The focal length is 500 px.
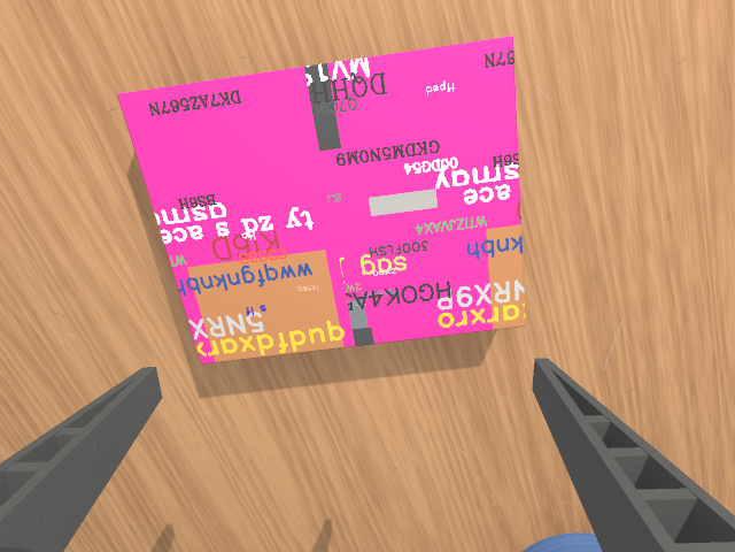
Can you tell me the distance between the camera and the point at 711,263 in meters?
0.245

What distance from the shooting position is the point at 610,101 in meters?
0.221

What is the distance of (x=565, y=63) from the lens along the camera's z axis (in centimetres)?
21.6

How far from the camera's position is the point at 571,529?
31.3 centimetres

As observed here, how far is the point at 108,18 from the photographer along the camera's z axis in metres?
0.222

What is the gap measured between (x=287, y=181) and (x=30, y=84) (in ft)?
0.427

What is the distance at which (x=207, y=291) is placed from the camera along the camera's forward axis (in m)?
0.230

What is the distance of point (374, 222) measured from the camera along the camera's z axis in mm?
214

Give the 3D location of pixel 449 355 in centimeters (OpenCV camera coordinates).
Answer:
(4.6, 4.4, 27.2)

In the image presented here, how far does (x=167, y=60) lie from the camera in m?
0.226

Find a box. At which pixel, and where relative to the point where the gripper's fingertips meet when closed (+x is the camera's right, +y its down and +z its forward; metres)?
[339,200], offset (-0.007, -0.055, 0.100)

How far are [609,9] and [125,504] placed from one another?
0.380 m

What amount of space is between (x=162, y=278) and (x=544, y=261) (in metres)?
0.198

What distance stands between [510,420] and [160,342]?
20.2 centimetres

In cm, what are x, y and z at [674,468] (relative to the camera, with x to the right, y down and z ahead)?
(4.5, 2.8, 7.0)
